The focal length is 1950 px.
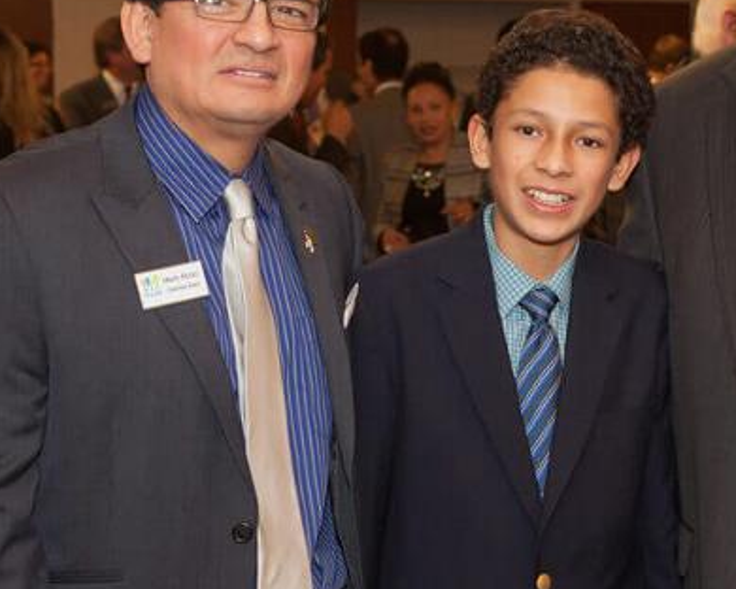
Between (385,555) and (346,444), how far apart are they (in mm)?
180

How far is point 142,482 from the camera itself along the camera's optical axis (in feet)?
7.01

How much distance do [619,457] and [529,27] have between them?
1.86 ft

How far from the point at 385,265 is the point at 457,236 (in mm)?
98

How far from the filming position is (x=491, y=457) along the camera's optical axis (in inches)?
93.3

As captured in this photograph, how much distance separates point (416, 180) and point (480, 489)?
16.1 ft

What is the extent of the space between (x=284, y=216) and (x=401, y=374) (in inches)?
9.5

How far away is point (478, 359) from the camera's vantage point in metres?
2.39

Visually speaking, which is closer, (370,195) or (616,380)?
(616,380)

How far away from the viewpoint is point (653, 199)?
2.54 m

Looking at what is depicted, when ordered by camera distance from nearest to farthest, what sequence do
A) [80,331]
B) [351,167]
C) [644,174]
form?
1. [80,331]
2. [644,174]
3. [351,167]

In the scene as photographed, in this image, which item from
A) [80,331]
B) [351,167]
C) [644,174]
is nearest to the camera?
[80,331]

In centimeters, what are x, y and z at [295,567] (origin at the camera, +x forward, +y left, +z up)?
(223, 8, -31)

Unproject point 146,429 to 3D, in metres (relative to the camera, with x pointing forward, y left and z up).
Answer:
(2.13, 0.24, -0.15)

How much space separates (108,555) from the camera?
7.06ft

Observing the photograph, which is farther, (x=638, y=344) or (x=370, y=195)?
(x=370, y=195)

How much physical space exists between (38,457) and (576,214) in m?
0.72

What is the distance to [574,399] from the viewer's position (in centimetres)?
239

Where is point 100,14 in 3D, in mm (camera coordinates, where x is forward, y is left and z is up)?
(15915, 2133, 2245)

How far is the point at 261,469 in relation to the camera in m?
2.21

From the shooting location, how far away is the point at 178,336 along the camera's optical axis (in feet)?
7.05

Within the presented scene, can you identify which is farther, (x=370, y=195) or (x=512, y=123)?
(x=370, y=195)

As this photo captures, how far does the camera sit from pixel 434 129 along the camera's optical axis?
288 inches
